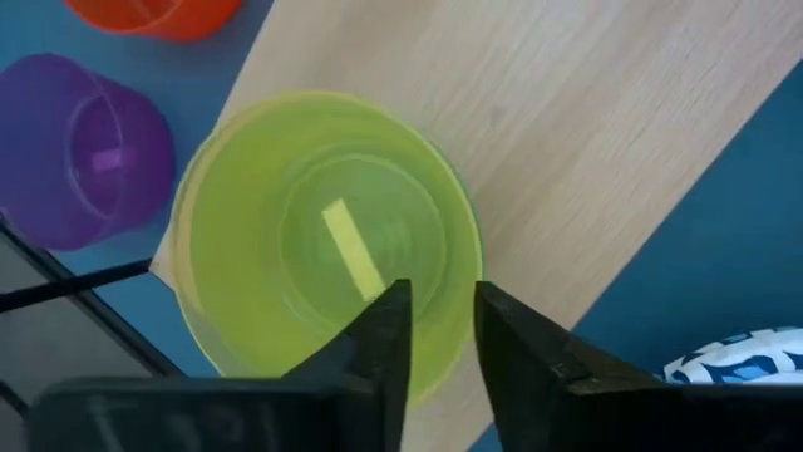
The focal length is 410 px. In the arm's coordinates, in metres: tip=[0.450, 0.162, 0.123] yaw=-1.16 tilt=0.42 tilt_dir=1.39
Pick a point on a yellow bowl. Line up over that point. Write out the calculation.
Yellow bowl: at (325, 263)
Where the gripper would land: (489, 249)
Gap right in the picture ≈ -0.071 m
Gap up in the picture ≈ -0.008 m
Picture right, in the arm's axes = (cos(yaw), sin(yaw)) = (cos(-1.16), sin(-1.16)) = (0.399, -0.917)
Picture up, in the arm's axes = (-sin(yaw), cos(yaw)) = (0.917, 0.399)
Move = gap right · picture right + gap up · picture up = -0.071 · (0.399, -0.917) + (-0.008) · (0.917, 0.399) = (-0.036, 0.062) m
Target = tip + move = (0.450, 0.162) + (-0.036, 0.062) = (0.414, 0.224) m
Distance to move = √((-0.036)² + 0.062²) = 0.072 m
Already lined up (within 0.02 m)? 0.072 ≥ 0.02, so no
